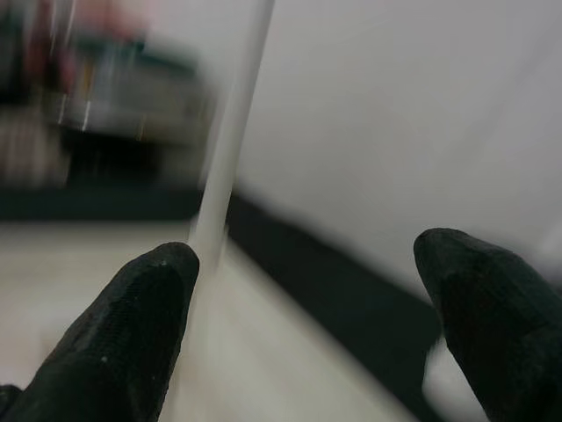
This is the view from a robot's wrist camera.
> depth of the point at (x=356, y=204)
Roughly 781mm from the viewpoint.
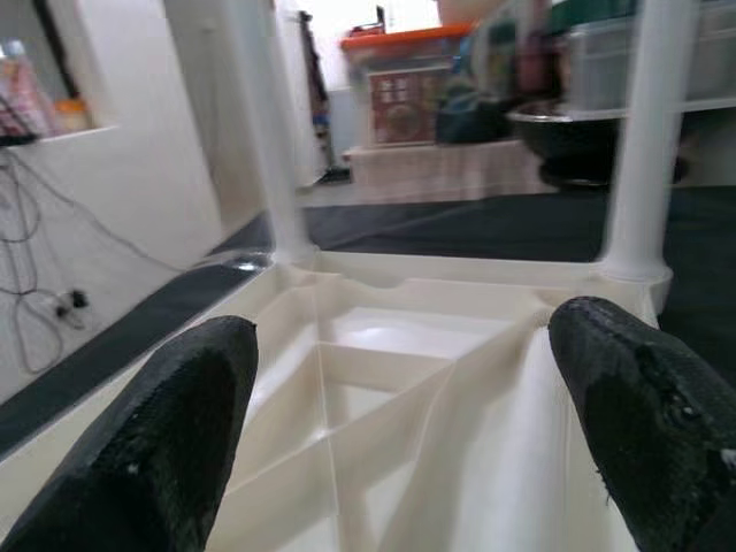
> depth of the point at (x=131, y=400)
Roughly 66mm from the viewpoint.
